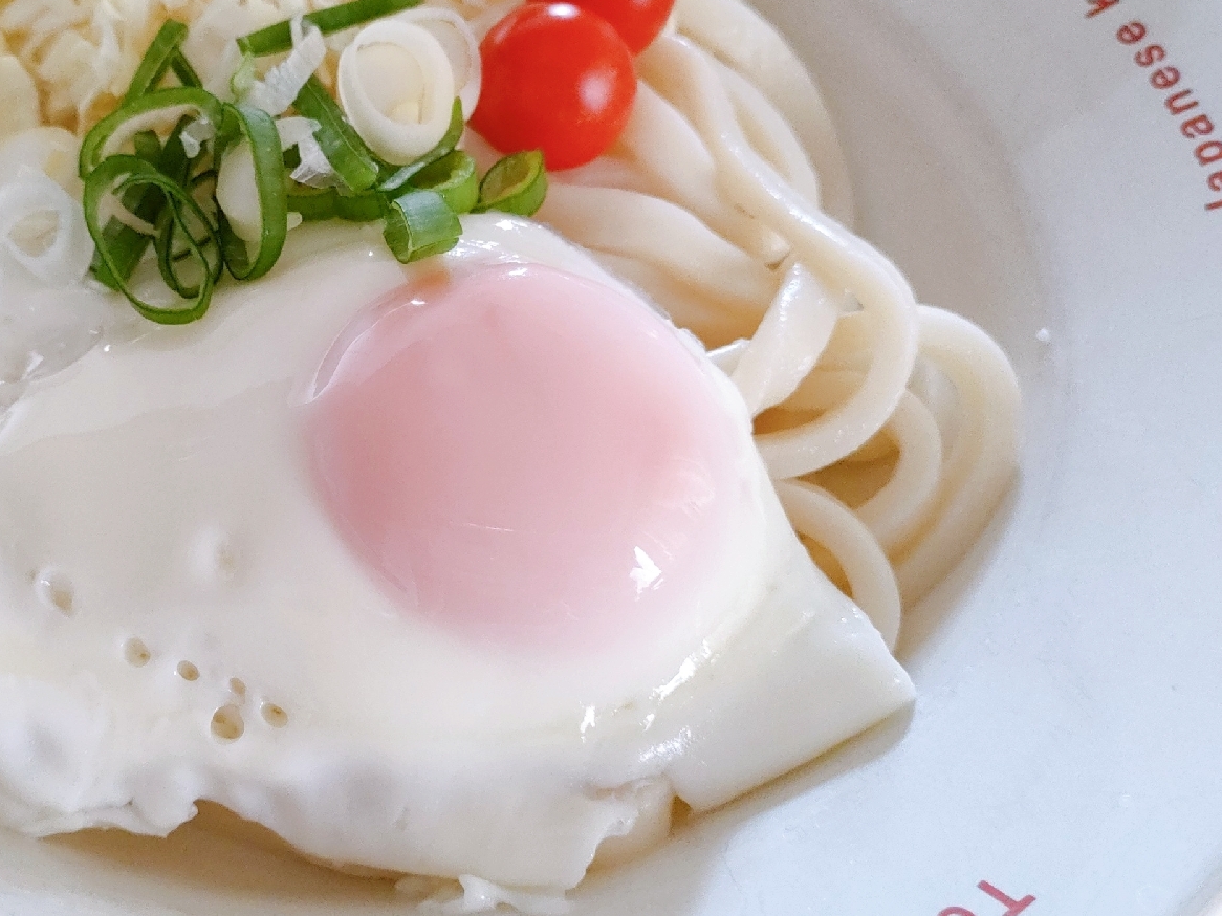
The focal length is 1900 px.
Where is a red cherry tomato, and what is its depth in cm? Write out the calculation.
Location: (553, 83)
Opposite edges: (543, 1), (566, 169)
Apparent size = √((566 - 543)² + (169 - 1)²) = 170 px
Real size ≈ 2.0 cm
Depth = focal length × real size / apparent size = 1900 × 2.0 / 170 = 22.4 cm
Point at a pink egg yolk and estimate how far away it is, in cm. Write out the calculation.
Location: (524, 454)
Opposite edges: (319, 378), (725, 525)
Apparent size = √((725 - 319)² + (525 - 378)²) = 432 px
Real size ≈ 4.3 cm
Depth = focal length × real size / apparent size = 1900 × 4.3 / 432 = 18.9 cm
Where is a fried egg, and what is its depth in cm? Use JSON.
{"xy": [285, 533], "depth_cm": 19.0}
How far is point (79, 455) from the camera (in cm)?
19.8
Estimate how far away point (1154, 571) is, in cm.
19.2
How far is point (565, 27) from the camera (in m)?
0.224
